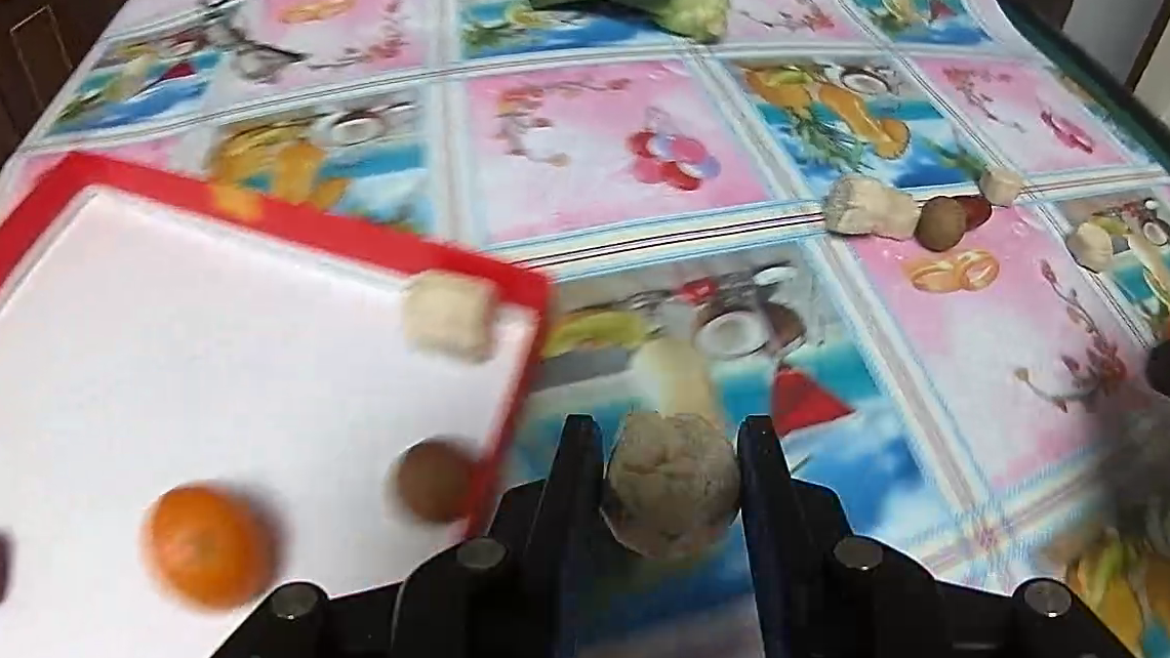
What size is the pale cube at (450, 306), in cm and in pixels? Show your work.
True size: about 2.5 cm
Endpoints: (441, 355), (457, 273)
Size in the image = sqrt((457 - 441)^2 + (355 - 273)^2) = 84 px
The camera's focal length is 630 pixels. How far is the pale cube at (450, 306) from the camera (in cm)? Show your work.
Distance from the camera = focal length * true size / size in the image = 630 * 2.5 / 84 = 18.8 cm
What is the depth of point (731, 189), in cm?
26.0
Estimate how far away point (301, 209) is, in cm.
18.7
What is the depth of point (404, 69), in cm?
30.3
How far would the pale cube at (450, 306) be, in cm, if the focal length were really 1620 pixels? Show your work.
Distance from the camera = focal length * true size / size in the image = 1620 * 2.5 / 84 = 48.2 cm
